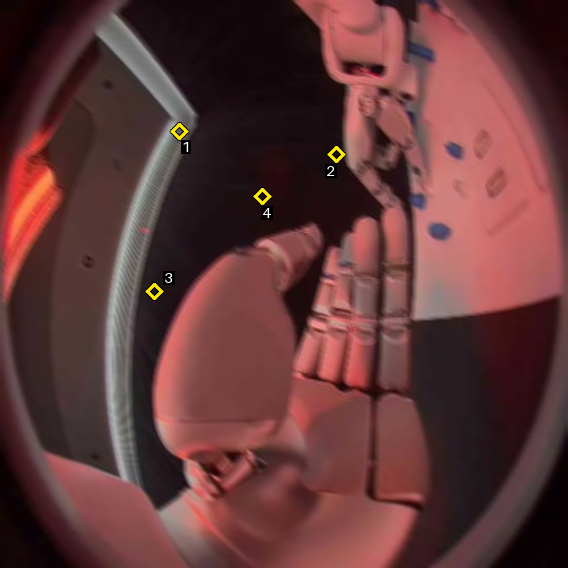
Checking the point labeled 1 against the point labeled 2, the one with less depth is the point labeled 2.
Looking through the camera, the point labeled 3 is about 35.2 inches away.
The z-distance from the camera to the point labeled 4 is 26.7 inches.
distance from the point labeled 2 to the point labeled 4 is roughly 14.2 inches
